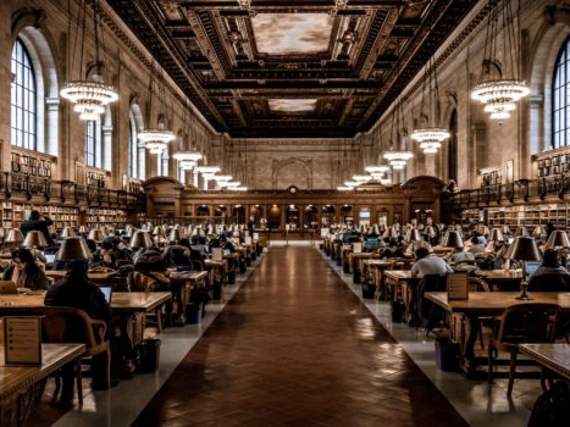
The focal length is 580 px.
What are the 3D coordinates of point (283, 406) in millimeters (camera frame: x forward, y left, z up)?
(4747, 10, -1577)

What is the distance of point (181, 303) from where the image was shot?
8443 mm

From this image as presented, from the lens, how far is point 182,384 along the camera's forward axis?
5.40 m

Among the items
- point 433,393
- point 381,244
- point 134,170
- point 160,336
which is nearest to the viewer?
point 433,393

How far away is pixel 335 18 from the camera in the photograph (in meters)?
20.4

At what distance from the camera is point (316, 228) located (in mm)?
36632

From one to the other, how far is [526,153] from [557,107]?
5.81 ft

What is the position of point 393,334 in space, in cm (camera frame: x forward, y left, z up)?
(774, -145, -162)

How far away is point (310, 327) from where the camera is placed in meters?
8.31

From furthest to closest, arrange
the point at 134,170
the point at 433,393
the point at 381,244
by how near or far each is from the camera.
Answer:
1. the point at 134,170
2. the point at 381,244
3. the point at 433,393

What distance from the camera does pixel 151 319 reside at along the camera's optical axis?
875 cm

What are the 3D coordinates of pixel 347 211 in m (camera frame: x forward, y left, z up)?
(36.48, -3.91, 0.11)

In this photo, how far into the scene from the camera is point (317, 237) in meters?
36.9

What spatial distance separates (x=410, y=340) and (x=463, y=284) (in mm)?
1967

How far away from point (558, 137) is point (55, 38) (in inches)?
669

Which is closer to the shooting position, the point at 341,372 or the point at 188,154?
the point at 341,372

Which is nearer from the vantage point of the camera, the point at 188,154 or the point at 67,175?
the point at 67,175

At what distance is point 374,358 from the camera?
21.2 feet

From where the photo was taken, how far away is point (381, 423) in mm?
4342

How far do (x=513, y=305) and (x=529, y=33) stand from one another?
17548 mm

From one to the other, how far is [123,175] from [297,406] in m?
23.2

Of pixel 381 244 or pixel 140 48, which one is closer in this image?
pixel 381 244

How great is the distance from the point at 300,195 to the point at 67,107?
17736 mm
